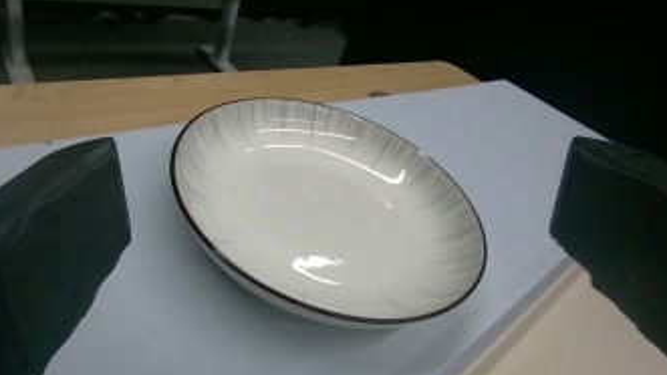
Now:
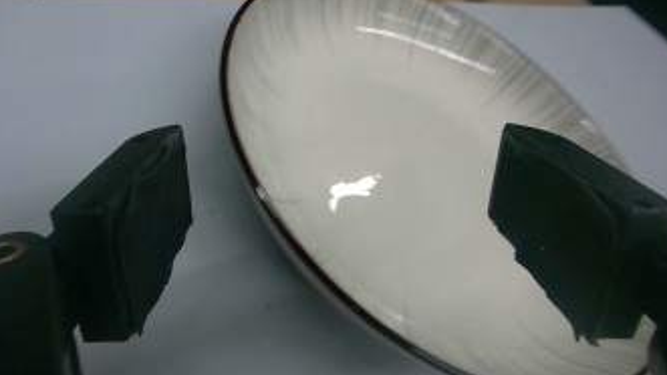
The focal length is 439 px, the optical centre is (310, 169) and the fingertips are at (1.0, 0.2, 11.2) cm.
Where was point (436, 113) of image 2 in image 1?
[337, 178]
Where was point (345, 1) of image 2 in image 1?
[256, 115]
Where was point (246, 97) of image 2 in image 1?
[190, 183]
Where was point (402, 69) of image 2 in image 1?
[305, 151]
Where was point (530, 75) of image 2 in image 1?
[397, 141]
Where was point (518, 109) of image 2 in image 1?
[394, 165]
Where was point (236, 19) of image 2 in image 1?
[179, 138]
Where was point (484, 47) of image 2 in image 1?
[362, 128]
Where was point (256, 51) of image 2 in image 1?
[195, 154]
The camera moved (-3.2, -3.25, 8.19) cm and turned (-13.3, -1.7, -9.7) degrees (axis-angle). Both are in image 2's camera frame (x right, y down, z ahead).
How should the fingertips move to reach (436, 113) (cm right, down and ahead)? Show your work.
In image 1: (337, 178)
Lens distortion: small
Without the rotation = (337, 178) rotated by (13.3, 1.7, 9.7) degrees = (358, 81)
Parallax in x = 358 - 436 = -78 px
Pixels from centre = 358 - 310 = 48 px
Depth = (focal length * move right - pixels from centre * move ahead) / parallax = (439 * (-3.2) - 48 * 8.19) / (-78) = (-1404.8 - 393.12) / (-78) = -1797.92 / (-78) = 23.1 cm
Right of the camera = (x - centre x) * depth / focal length = (436 - 310) * 23.1 / 439 = 6.6 cm
Down from the camera = (y - centre y) * depth / focal length = (113 - 169) * 23.1 / 439 = -2.9 cm
From the fingertips = (right, down, depth) - fingertips = (6.6, -2.9, 23.1) - (1.0, 0.2, 11.2) = (5.6, -3.1, 11.9) cm
Between the fingers? no
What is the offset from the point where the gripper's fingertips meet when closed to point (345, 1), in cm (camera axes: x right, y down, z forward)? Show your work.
In image 1: (256, 115)
Lens distortion: small
Without the rotation = (256, 115) rotated by (13.3, 1.7, 9.7) degrees = (286, -1)
Parallax in x = 286 - 345 = -59 px
Pixels from centre = 286 - 310 = -24 px
Depth = (focal length * move right - pixels from centre * move ahead) / parallax = (439 * (-3.2) - (-24) * 8.19) / (-59) = (-1404.8 - (-196.56)) / (-59) = -1208.24 / (-59) = 20.5 cm
Right of the camera = (x - centre x) * depth / focal length = (345 - 310) * 20.5 / 439 = 1.6 cm
Down from the camera = (y - centre y) * depth / focal length = (1 - 169) * 20.5 / 439 = -7.8 cm
From the fingertips = (right, down, depth) - fingertips = (1.6, -7.8, 20.5) - (1.0, 0.2, 11.2) = (0.6, -8.0, 9.3) cm
Between the fingers? no
